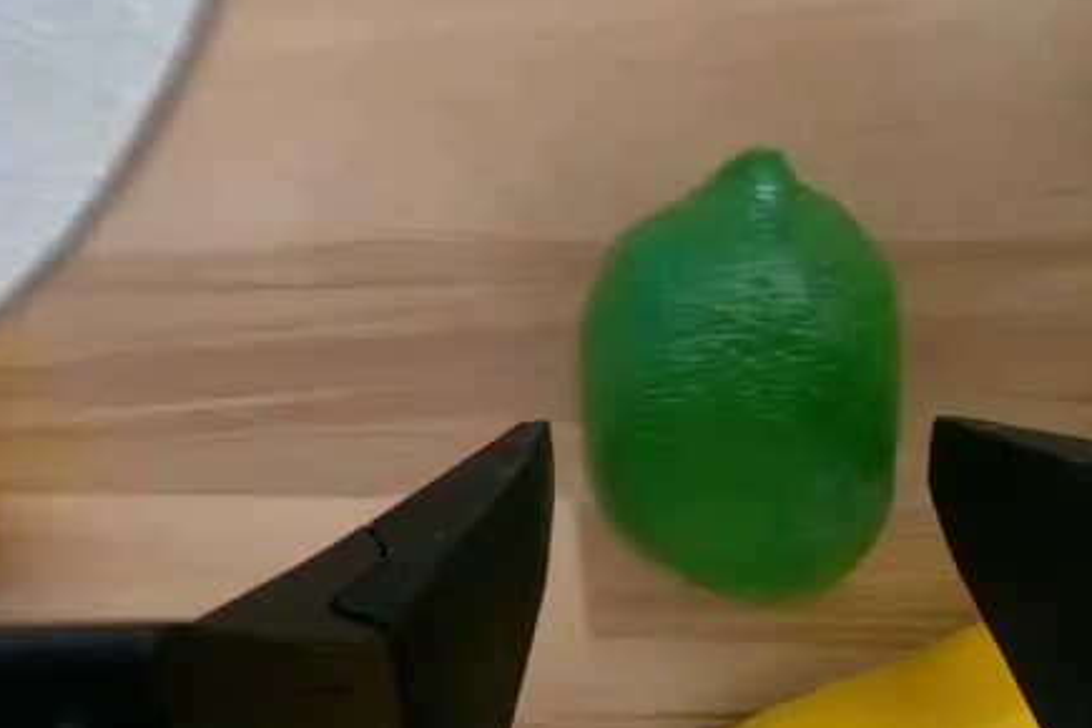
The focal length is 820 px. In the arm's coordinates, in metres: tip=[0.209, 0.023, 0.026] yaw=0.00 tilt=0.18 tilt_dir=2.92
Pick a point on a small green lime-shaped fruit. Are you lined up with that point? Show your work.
Small green lime-shaped fruit: pixel (744, 407)
Where the gripper would land: (753, 435)
Offset right in the image: about -0.002 m
Offset up in the image: about 0.004 m
Image right, in the arm's axes = (cos(yaw), sin(yaw)) = (cos(0.00), sin(0.00)) = (1.000, 0.000)
Image up, in the arm's axes = (-sin(yaw), cos(yaw)) = (0.000, 1.000)
Move = offset right * image right + offset up * image up = -0.002 * (1.000, 0.000) + 0.004 * (0.000, 1.000) = (-0.002, 0.004) m
New position = tip + move = (0.209, 0.023) + (-0.002, 0.004) = (0.207, 0.027) m
Distance to move = sqrt((-0.002)^2 + 0.004^2) = 0.004 m
Lined up (within 0.02 m)? 0.004 < 0.02, so yes
